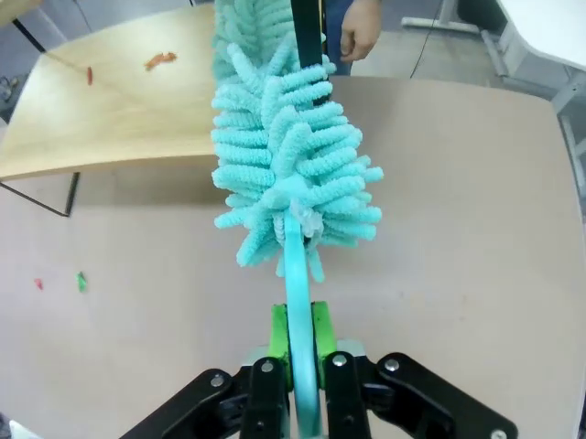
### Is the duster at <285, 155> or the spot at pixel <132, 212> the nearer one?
the duster at <285, 155>

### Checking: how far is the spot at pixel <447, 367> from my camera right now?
308 mm

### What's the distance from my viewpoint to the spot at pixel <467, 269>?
326 mm

